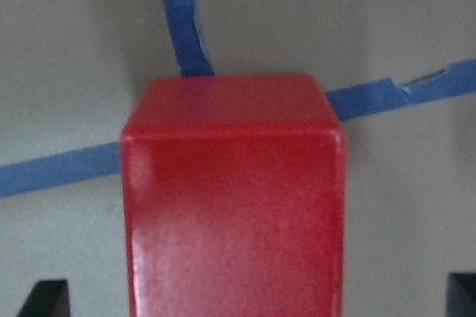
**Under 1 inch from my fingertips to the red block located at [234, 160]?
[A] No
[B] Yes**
A

